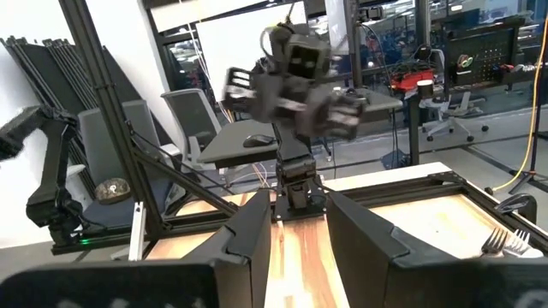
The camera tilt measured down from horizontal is 20 degrees.
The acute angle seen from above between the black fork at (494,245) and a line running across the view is 37 degrees.
